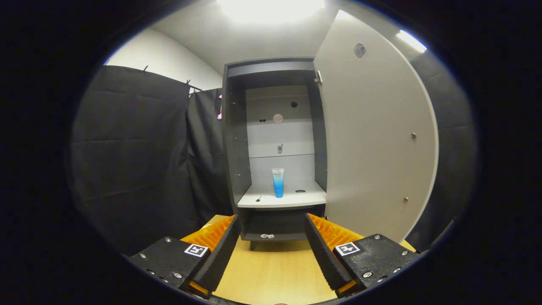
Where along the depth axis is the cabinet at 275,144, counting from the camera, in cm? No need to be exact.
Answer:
69
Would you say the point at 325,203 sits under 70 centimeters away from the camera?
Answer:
Yes.
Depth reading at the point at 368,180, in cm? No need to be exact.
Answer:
24
